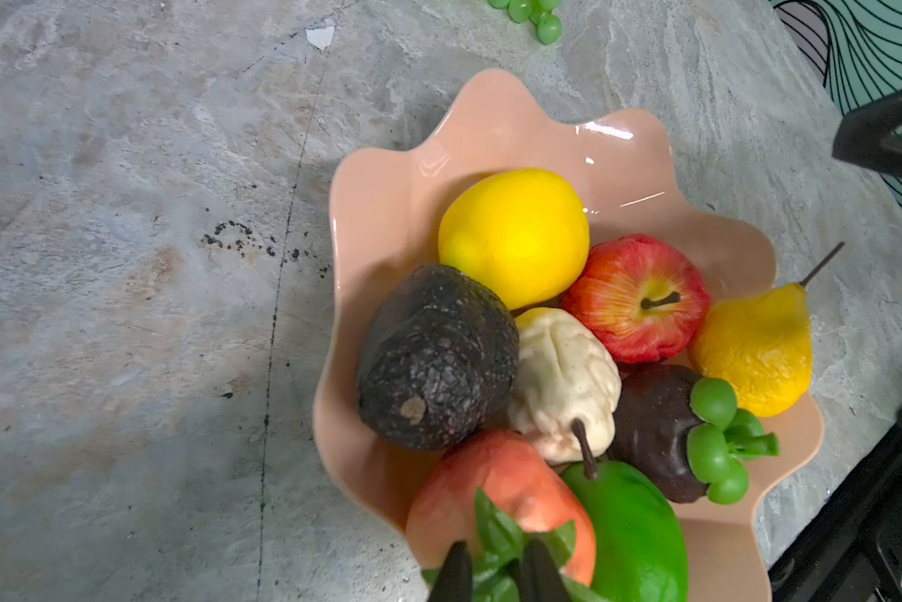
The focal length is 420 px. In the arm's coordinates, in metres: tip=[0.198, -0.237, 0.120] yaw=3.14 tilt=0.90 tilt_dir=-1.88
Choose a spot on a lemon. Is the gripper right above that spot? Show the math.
Lemon: pixel (515, 235)
Where the gripper would land: (476, 554)
Gap right in the picture ≈ 0.026 m
Gap up in the picture ≈ 0.106 m
Picture right, in the arm's axes = (cos(yaw), sin(yaw)) = (cos(3.14), sin(3.14)) = (-1.000, 0.002)
Picture up, in the arm's axes = (-sin(yaw), cos(yaw)) = (-0.002, -1.000)
Move = gap right × picture right + gap up × picture up = 0.026 × (-1.000, 0.002) + 0.106 × (-0.002, -1.000) = (-0.026, -0.106) m
Target = tip + move = (0.198, -0.237) + (-0.026, -0.106) = (0.172, -0.343) m
Length of the move = √((-0.026)² + (-0.106)²) = 0.109 m
Lined up (within 0.02 m)? 0.109 ≥ 0.02, so no
